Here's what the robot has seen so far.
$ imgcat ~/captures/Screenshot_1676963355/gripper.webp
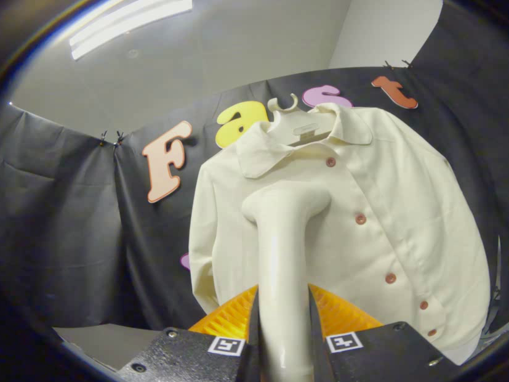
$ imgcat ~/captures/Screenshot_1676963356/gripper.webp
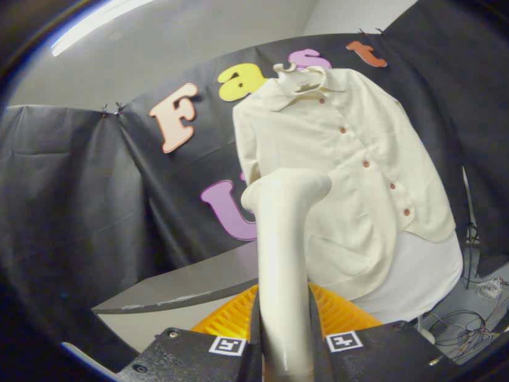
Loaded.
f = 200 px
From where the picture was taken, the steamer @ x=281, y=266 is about 12 cm away.
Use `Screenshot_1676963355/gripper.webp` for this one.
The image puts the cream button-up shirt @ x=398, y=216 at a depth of 22 cm.
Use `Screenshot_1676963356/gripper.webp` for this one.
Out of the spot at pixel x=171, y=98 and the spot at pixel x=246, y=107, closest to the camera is the spot at pixel x=246, y=107.
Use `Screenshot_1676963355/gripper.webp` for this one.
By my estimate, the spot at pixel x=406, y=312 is 15 cm from the camera.
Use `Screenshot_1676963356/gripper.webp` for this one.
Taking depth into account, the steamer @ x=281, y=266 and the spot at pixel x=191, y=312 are 24 cm apart.
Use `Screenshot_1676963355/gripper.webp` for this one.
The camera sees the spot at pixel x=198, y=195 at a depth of 32 cm.
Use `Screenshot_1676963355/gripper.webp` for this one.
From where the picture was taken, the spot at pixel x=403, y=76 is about 73 cm away.
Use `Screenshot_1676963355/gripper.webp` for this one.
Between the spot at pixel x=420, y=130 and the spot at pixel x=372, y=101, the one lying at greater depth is the spot at pixel x=372, y=101.
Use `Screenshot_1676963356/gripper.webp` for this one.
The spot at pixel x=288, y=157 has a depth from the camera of 41 cm.
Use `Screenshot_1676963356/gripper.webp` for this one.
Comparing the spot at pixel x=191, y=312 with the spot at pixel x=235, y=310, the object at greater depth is the spot at pixel x=191, y=312.
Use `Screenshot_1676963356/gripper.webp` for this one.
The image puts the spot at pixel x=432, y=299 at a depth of 28 cm.
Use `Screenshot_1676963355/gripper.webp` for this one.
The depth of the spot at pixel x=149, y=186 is 74 cm.
